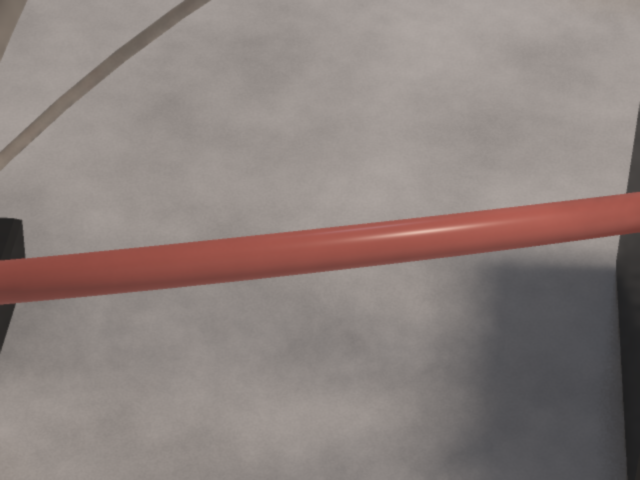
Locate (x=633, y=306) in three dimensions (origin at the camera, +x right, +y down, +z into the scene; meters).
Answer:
(0.097, 0.021, 0.617)

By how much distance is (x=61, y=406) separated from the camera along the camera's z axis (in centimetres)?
62.3

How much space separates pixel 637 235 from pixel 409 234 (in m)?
0.155

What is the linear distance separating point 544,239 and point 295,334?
164 millimetres

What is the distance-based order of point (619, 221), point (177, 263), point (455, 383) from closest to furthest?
point (177, 263) < point (619, 221) < point (455, 383)

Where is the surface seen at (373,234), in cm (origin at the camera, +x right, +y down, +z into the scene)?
(1.3, -0.1, 48.3)

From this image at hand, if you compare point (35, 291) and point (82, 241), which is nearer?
point (35, 291)

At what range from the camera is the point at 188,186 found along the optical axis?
714 mm

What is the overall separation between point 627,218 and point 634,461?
97mm

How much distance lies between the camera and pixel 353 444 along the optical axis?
612 mm

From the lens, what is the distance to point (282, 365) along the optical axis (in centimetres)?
64.0

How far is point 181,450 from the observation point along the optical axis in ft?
1.997

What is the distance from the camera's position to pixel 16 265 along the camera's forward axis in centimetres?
47.8

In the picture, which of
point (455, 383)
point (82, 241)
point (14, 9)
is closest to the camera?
point (14, 9)

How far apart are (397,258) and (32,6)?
1.185 feet

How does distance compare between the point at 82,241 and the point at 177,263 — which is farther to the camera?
the point at 82,241

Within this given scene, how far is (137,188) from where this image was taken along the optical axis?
2.336ft

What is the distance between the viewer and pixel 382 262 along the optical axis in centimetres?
48.5

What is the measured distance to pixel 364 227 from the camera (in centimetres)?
48.4

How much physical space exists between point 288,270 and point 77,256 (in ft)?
0.165

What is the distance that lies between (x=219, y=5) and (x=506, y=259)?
0.192 metres

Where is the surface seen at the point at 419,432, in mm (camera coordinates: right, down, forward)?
(31, 59, 617)
